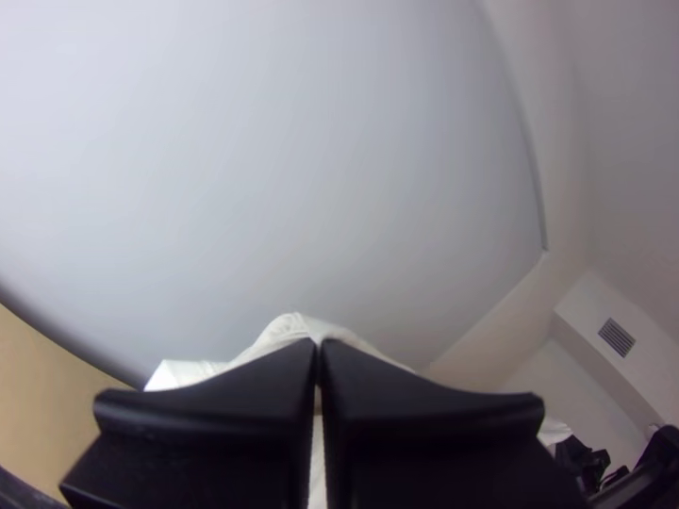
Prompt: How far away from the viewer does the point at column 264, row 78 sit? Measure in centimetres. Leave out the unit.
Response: 53.9

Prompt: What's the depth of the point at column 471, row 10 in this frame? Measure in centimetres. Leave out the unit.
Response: 61.6

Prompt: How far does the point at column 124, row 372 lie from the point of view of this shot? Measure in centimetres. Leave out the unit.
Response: 67.8

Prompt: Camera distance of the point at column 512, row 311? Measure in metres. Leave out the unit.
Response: 1.334

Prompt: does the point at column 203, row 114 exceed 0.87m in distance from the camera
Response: no

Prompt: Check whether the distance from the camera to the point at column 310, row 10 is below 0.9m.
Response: yes

